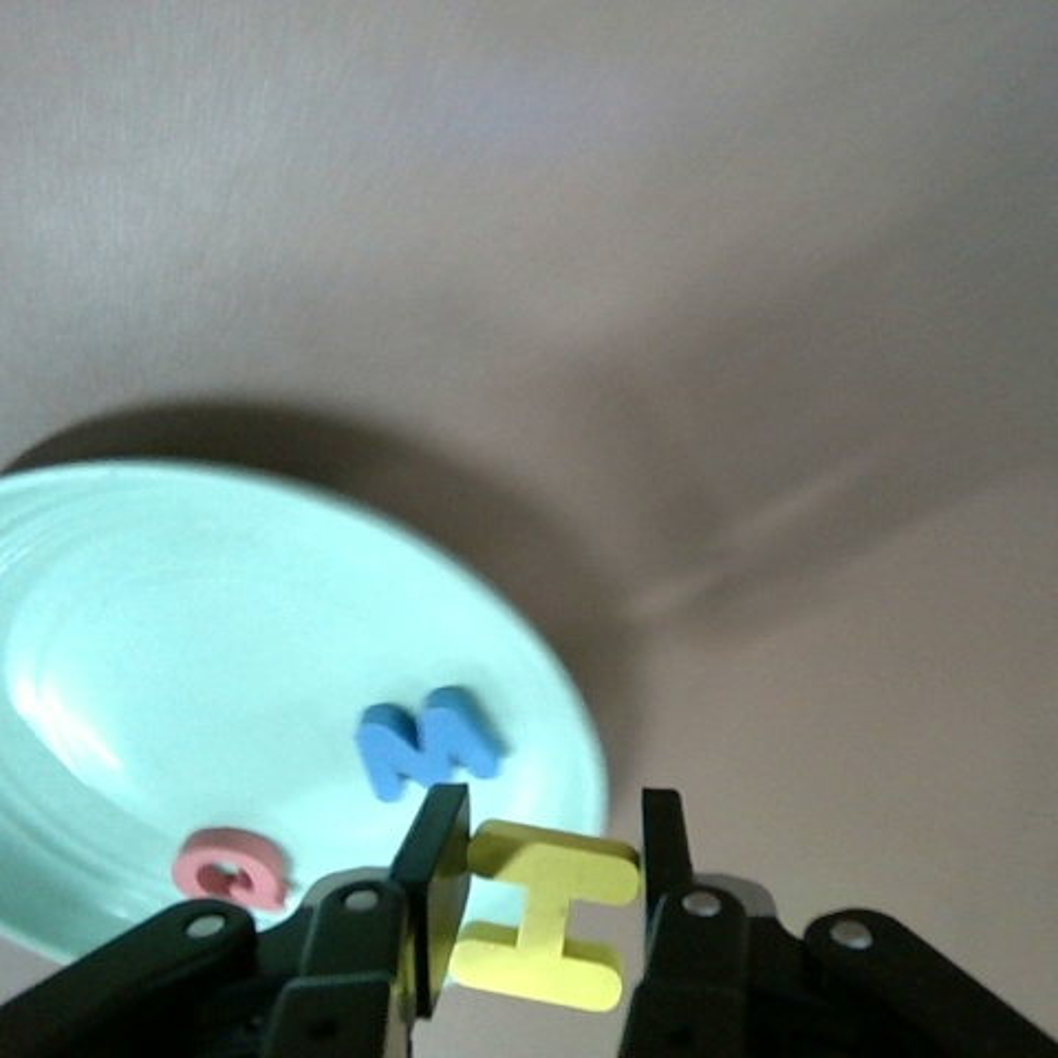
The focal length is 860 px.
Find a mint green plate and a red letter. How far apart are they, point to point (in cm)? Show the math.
Mint green plate: at (137, 640), depth ~ 22.6 cm
Red letter: at (230, 865), depth ~ 27.2 cm
Gap in the image plane ~ 7.8 cm
Depth gap = 27.2 - 22.6 = 4.6 cm
Distance = sqrt(gap in the image plane**2 + depth gap**2) = sqrt(7.8**2 + 4.6**2) = 9.1 cm
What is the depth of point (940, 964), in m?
0.104
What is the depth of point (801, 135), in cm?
16.9
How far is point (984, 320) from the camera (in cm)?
19.0
